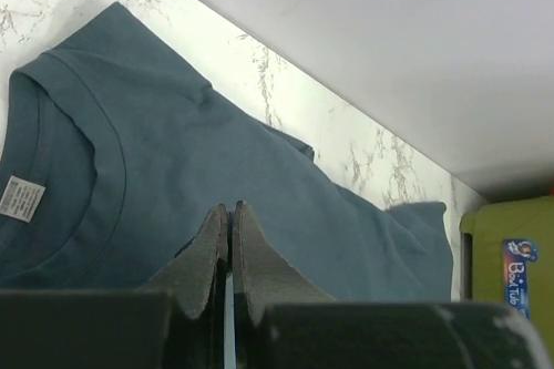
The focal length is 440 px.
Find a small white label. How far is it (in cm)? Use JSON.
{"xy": [21, 196], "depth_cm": 29.7}
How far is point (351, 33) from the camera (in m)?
0.444
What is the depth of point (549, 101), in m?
0.486
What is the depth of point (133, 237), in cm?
34.5
